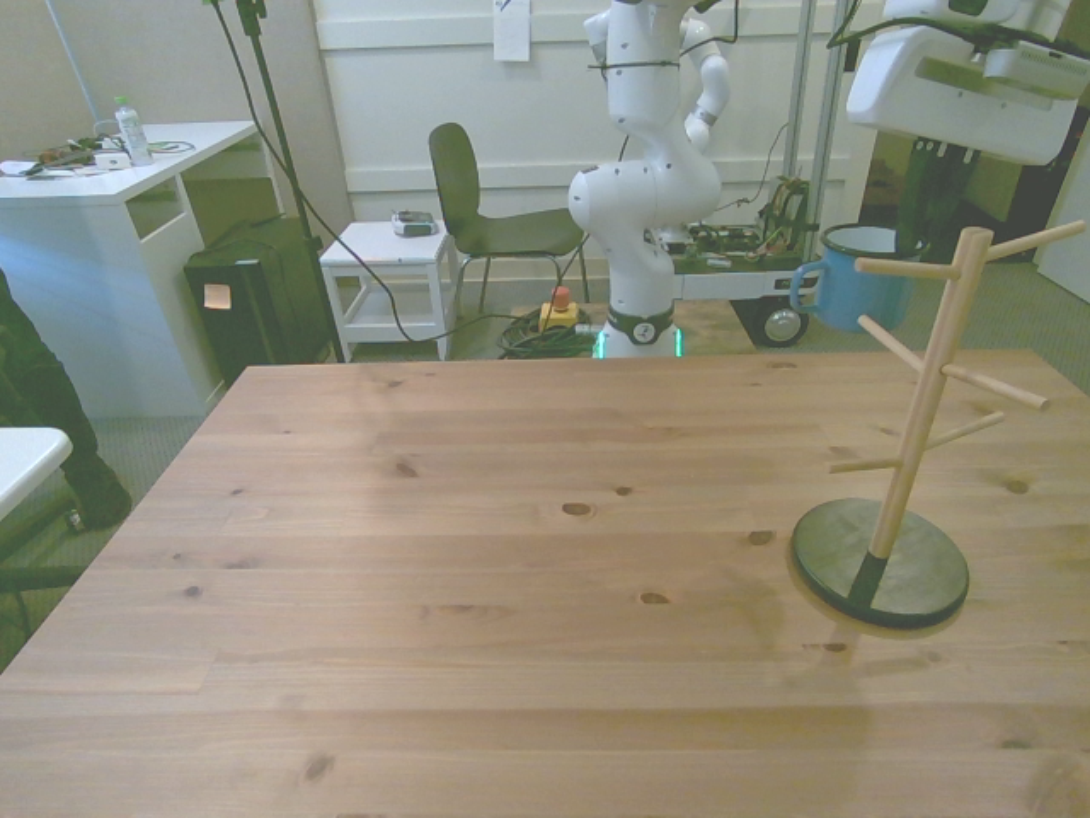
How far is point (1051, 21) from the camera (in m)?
0.496
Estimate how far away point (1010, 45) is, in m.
0.510
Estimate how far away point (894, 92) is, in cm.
51.9
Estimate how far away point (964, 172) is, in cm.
56.7
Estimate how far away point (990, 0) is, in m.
0.489
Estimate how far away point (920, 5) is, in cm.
49.9
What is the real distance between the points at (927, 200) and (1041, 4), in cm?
15.0
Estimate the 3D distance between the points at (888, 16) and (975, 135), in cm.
12.2
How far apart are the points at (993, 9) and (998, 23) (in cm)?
1.1
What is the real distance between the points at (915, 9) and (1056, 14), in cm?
10.2
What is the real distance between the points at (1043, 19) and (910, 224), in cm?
16.4
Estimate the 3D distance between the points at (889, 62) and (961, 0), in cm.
5.8
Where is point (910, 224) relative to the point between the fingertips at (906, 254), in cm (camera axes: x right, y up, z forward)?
-0.7, 2.3, -1.8
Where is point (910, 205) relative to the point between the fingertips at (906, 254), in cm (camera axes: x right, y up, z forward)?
-0.8, 3.9, -1.9
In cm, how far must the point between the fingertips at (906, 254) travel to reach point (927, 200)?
5.0
